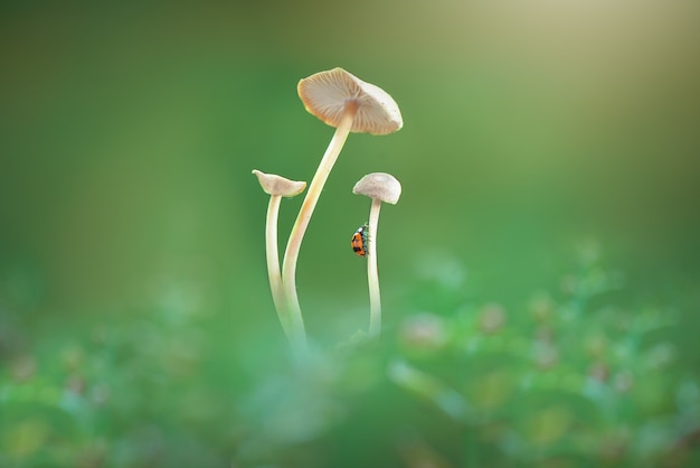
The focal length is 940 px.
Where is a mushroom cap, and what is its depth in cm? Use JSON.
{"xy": [344, 90], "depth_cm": 14.2}
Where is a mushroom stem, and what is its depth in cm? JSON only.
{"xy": [306, 218], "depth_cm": 14.4}
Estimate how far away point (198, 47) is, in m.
0.156
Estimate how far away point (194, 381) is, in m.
0.090
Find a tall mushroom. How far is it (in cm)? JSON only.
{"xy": [347, 118], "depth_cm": 14.5}
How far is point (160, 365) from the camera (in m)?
0.091
